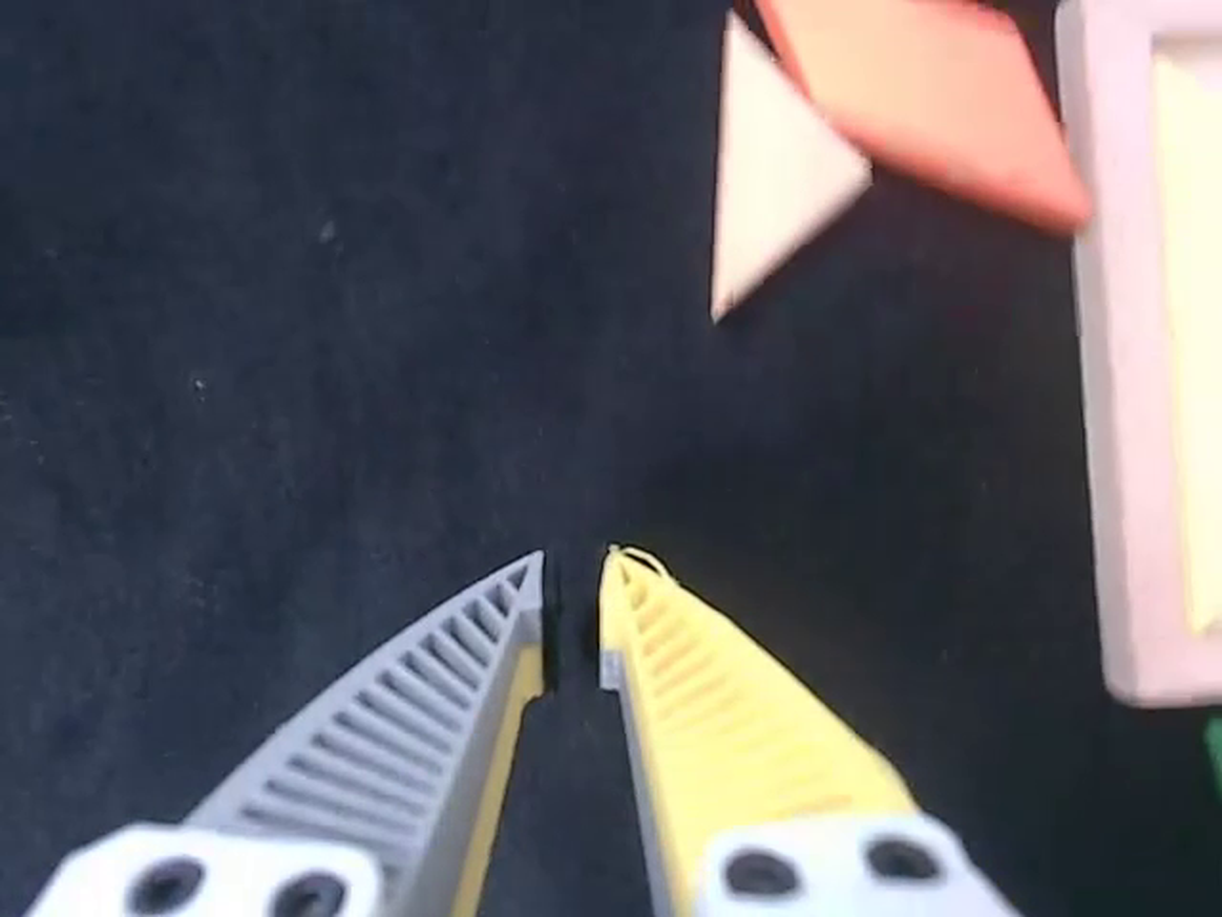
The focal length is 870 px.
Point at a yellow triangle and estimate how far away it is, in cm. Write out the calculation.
Pixel: (1190, 106)
Opposite edges: (1187, 72), (1213, 627)
Apparent span = √((1213 - 1187)² + (627 - 72)²) = 556 px
Real span ≈ 9.4 cm
Distance from the camera = focal length × real span / apparent span = 870 × 9.4 / 556 = 14.7 cm
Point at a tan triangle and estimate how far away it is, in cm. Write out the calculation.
Pixel: (787, 170)
Opposite edges: (717, 165), (870, 173)
Apparent span = √((870 - 717)² + (173 - 165)²) = 153 px
Real span ≈ 2.5 cm
Distance from the camera = focal length × real span / apparent span = 870 × 2.5 / 153 = 14.2 cm
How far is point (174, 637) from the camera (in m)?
0.15
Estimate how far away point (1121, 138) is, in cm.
14.4
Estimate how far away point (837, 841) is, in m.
0.07
